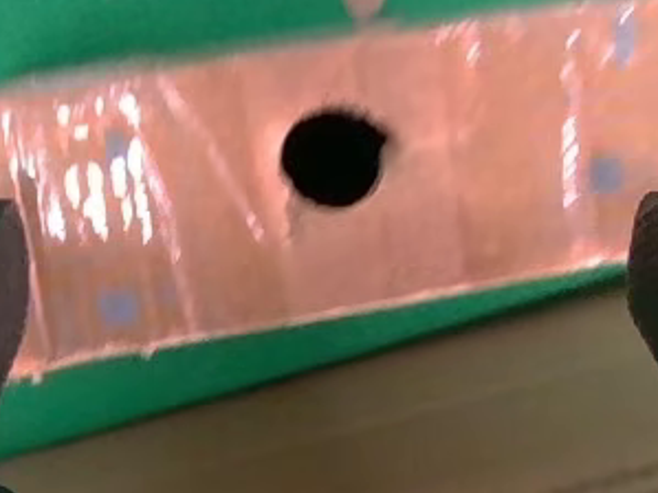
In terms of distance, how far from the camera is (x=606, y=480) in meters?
0.307

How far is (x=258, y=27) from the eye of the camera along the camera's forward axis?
0.389 metres

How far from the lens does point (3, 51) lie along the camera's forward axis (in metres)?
0.378

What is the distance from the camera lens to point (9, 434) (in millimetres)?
420

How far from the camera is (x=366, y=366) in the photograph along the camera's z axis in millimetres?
426

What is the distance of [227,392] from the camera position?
432 mm
